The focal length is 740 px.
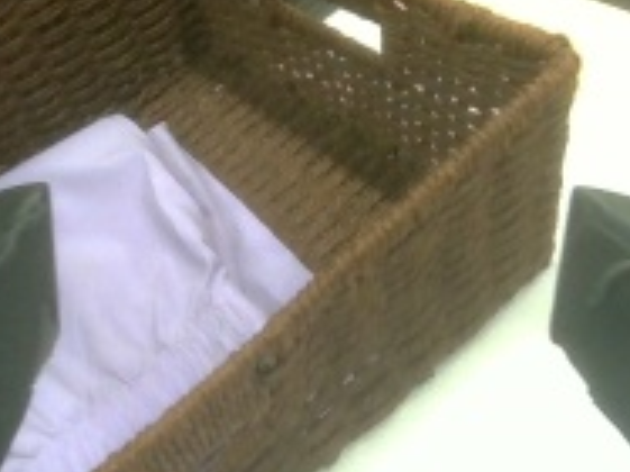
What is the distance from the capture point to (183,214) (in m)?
0.347

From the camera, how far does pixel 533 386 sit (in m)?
0.313

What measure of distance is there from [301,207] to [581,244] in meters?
0.288

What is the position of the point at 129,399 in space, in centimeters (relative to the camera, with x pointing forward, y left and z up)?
(29.8, 7.6, -6.6)

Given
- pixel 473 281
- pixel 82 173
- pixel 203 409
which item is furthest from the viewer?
pixel 82 173

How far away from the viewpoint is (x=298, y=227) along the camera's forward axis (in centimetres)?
37.1

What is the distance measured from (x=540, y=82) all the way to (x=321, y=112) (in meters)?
0.185

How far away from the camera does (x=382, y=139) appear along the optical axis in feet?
1.263

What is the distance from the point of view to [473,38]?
0.278 metres

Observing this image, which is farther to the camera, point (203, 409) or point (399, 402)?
point (399, 402)

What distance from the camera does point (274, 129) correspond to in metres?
0.415

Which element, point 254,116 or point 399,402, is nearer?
point 399,402

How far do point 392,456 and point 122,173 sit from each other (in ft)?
0.628

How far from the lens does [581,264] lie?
3.72 inches

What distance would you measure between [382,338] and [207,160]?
18.3cm

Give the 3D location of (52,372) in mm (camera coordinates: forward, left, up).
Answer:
(309, 113, -58)

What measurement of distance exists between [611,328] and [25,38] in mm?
363

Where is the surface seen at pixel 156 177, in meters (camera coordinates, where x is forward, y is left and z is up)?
(0.364, 0.081, 0.030)

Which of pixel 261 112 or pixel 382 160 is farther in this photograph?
pixel 261 112

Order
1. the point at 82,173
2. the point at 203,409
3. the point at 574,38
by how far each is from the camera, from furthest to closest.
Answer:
the point at 574,38 > the point at 82,173 > the point at 203,409

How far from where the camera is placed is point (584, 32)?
1.502 ft

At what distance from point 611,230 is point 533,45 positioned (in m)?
0.184

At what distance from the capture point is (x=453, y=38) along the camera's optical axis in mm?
284
